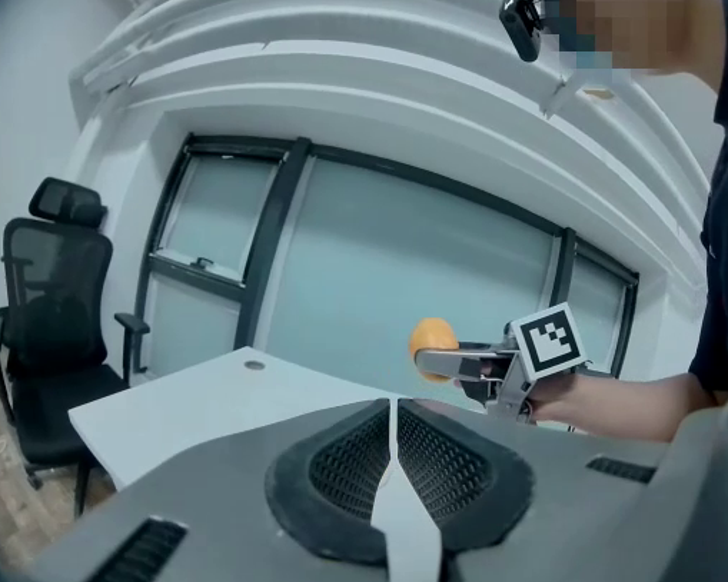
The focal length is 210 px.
[request] Is the surface at 391,260 or is the surface at 245,351 the farther one from the camera?
[reply] surface at 391,260
[request] Give the depth of the surface at 438,332 relative to the camera. I need it in inches. Digits only.
[reply] 11.4
[request] Give an estimate of the distance between the surface at 429,170 and the surface at 315,319. I need it in inches. Digits only.
[reply] 41.4
[request] What's the camera depth reading for the surface at 315,319? I need it in inches. Digits only.
[reply] 47.2
[request] In this image, is the surface at 429,170 over 80 inches away from the camera? Write 1 for yes and 0 for no.
[reply] 0
[request] Looking at this photo, what's the depth of the surface at 295,306? I need it in inches. Digits only.
[reply] 47.6
